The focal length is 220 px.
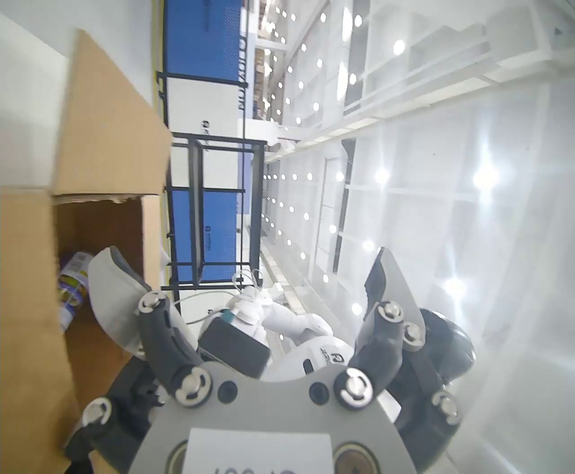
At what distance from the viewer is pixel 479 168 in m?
3.181

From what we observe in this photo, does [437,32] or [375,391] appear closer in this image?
[375,391]

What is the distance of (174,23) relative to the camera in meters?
2.371

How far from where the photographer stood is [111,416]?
0.207 feet

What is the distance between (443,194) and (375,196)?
1.354 metres

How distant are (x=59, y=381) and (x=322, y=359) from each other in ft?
1.728

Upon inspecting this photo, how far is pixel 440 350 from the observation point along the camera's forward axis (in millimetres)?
518

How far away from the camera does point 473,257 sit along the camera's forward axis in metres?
3.238

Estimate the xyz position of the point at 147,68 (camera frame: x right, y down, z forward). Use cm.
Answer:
(-137.9, -187.5, 220.3)

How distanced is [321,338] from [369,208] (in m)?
4.847

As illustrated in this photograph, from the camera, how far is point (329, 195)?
20.077 feet

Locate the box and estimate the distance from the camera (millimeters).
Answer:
[107,135], 189 millimeters

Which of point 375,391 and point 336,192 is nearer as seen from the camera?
point 375,391

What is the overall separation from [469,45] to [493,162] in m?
1.895

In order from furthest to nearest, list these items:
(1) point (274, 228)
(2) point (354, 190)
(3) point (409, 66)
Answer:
(1) point (274, 228) → (2) point (354, 190) → (3) point (409, 66)

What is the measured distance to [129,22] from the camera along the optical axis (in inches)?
66.47

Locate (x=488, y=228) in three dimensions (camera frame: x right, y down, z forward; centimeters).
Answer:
(323.7, -19.6, 308.1)

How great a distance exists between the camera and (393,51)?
4.007 metres
